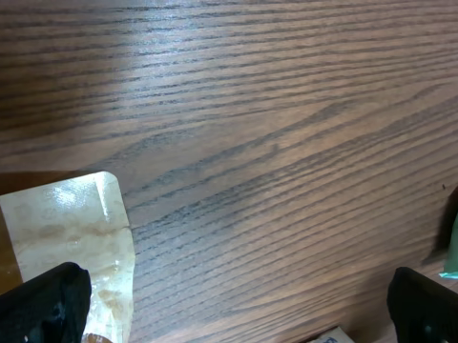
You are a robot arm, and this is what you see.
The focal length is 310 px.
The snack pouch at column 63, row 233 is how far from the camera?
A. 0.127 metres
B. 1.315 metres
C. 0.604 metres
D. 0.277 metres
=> A
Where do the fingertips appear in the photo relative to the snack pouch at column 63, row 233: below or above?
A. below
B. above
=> A
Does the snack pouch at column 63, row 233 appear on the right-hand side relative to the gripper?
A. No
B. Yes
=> A
